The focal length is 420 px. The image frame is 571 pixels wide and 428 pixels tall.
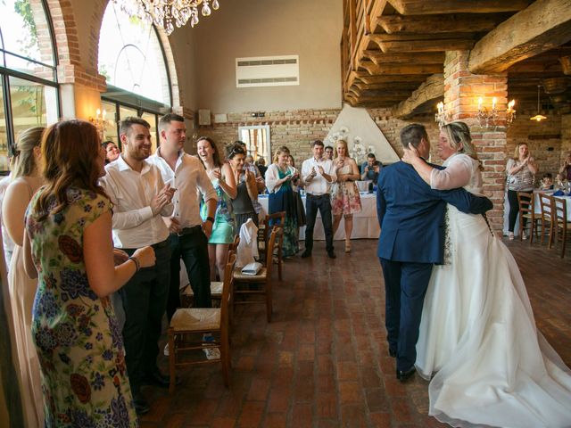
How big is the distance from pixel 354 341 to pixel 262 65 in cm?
1153

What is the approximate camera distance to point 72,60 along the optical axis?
7.07 meters

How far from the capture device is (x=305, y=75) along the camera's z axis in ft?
43.7

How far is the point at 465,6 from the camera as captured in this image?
408cm

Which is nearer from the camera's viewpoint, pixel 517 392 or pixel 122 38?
pixel 517 392

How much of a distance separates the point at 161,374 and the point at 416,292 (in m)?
1.75

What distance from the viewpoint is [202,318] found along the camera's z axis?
2.73 m

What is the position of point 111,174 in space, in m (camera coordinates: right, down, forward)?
(-1.00, -0.23, 2.41)

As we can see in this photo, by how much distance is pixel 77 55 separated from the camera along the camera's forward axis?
718cm

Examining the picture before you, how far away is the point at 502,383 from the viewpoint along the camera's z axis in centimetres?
237

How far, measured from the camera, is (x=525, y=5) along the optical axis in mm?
4059

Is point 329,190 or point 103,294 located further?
point 329,190

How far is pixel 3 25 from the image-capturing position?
20.0 feet

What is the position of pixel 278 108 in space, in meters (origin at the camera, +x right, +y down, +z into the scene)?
(-0.21, -3.36, 13.44)

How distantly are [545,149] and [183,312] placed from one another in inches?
547

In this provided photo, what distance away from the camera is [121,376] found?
1.65m

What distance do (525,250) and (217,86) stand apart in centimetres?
1024

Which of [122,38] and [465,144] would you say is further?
[122,38]

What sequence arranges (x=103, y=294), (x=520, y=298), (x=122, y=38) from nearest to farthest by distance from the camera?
1. (x=103, y=294)
2. (x=520, y=298)
3. (x=122, y=38)

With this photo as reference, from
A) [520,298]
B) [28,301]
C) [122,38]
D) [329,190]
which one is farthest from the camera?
[122,38]

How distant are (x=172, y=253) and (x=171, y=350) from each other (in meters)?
0.73

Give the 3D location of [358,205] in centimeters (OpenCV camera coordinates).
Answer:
(115, -13, 666)

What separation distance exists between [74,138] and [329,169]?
5110 mm
